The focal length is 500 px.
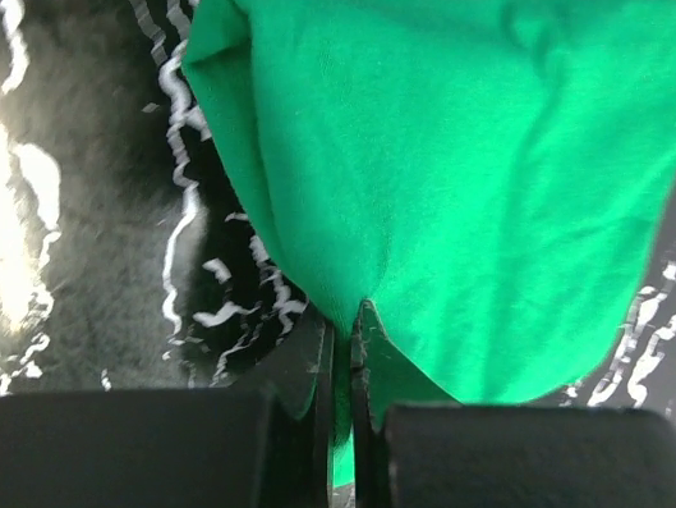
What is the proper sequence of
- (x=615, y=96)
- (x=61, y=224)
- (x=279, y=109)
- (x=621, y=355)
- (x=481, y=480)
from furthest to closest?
1. (x=621, y=355)
2. (x=615, y=96)
3. (x=61, y=224)
4. (x=279, y=109)
5. (x=481, y=480)

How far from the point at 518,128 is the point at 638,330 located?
227 millimetres

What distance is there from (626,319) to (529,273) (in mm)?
152

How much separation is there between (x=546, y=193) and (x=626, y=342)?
0.631ft

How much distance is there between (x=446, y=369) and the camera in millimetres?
217

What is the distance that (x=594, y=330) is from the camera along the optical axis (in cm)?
24.2

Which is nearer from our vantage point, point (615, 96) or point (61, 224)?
point (61, 224)

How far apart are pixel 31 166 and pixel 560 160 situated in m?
0.19

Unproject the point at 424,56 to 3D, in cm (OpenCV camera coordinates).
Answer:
(2.7, -6.2, 15.3)

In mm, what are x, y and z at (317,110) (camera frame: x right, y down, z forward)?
(-6, -39, 136)

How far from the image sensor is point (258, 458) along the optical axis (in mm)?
37

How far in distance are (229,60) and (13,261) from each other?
9.5 cm

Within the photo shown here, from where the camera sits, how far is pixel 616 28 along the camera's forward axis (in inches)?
7.07

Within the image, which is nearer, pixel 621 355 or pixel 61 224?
pixel 61 224

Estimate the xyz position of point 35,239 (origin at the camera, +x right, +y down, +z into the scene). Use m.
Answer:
(-0.096, -0.005, 0.160)

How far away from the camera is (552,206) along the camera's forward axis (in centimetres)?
20.5

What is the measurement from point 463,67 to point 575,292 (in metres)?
0.13

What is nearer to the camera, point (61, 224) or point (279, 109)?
point (279, 109)

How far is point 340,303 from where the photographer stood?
0.13m

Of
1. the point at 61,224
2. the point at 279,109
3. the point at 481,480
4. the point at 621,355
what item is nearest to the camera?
the point at 481,480

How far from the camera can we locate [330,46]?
13.8 cm

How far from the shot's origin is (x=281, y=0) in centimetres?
13.1

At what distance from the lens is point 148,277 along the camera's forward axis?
0.18 meters
